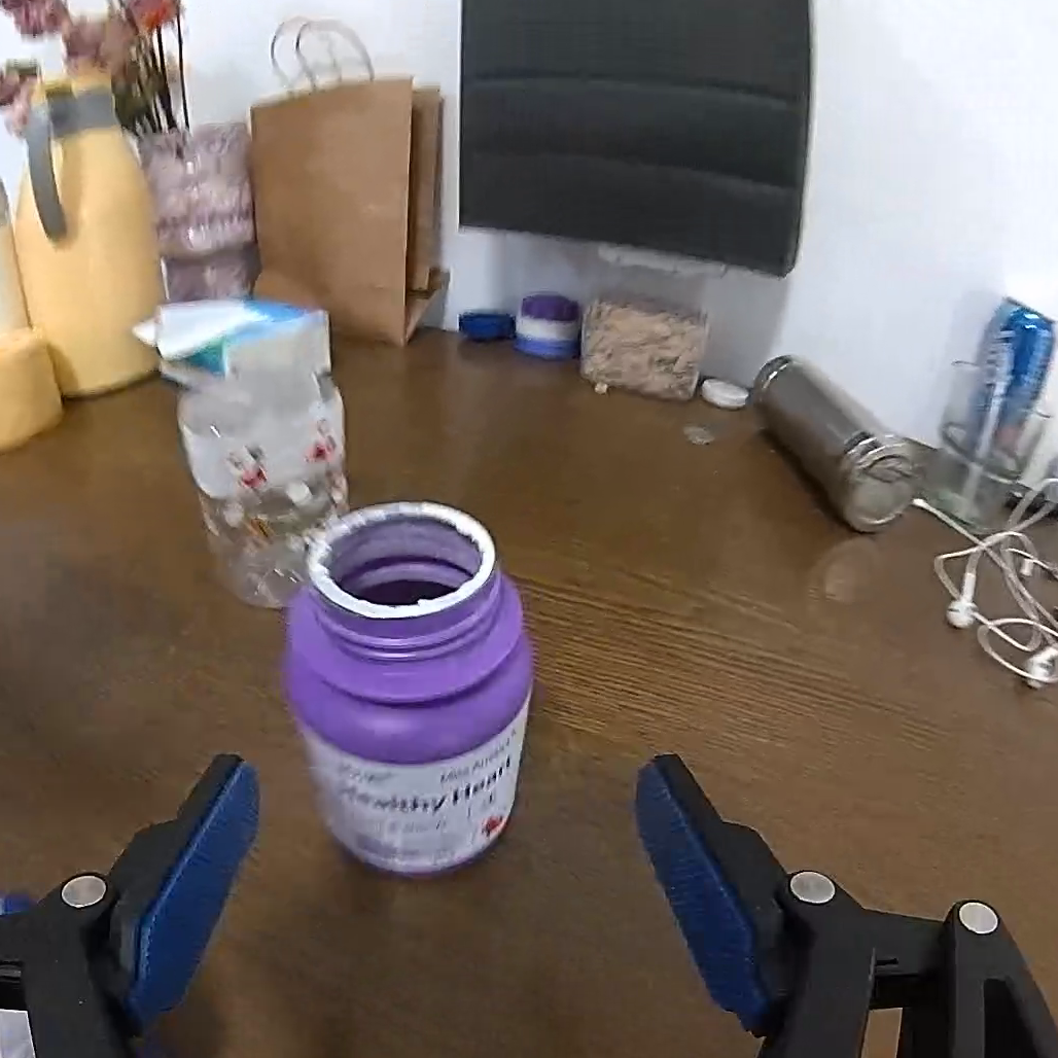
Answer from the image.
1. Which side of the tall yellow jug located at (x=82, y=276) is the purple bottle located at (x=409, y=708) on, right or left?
Right
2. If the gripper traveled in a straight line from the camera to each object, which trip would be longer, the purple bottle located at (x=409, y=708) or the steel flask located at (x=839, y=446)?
The steel flask
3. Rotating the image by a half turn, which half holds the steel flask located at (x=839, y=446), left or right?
Left
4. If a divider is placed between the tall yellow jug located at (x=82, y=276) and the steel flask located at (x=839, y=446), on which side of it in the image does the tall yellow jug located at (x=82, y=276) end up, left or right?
Left
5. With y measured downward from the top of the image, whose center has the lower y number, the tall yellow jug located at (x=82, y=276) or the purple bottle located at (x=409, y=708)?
The tall yellow jug
